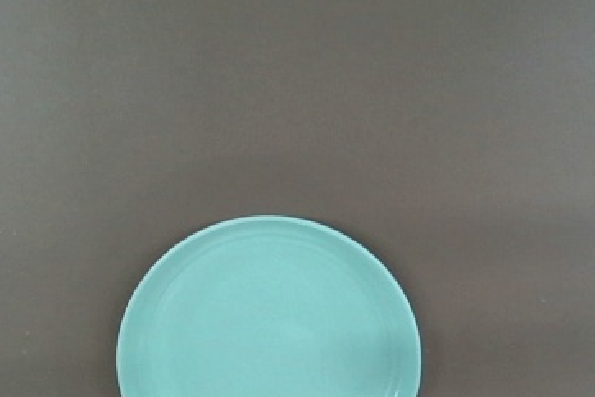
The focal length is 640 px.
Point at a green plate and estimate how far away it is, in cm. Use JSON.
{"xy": [271, 355], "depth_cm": 43.7}
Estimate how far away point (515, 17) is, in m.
0.392
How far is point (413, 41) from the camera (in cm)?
39.5
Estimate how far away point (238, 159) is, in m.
0.412
